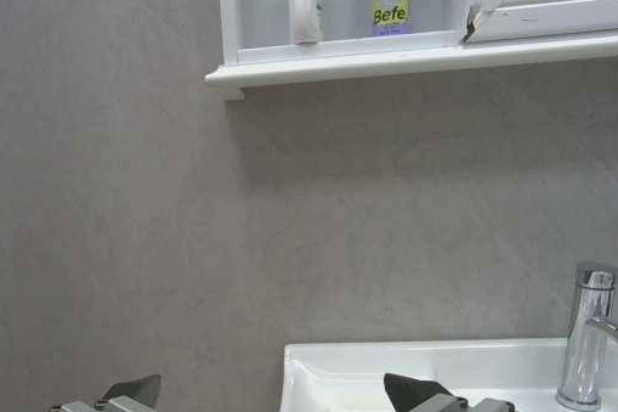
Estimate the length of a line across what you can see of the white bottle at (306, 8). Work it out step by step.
Actual span ≈ 3.7 cm
Edges: (289, 10), (320, 8)
Apparent span = √((320 - 289)² + (10 - 8)²) = 31 px
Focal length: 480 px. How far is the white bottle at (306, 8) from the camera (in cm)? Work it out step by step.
Distance = focal length · actual span / apparent span = 480 · 3.7 / 31 = 57.3 cm
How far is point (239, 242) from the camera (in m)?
0.721
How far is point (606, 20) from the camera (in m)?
0.507
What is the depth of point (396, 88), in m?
0.650
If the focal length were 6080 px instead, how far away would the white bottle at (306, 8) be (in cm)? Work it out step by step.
Distance = focal length · actual span / apparent span = 6080 · 3.7 / 31 = 725.7 cm
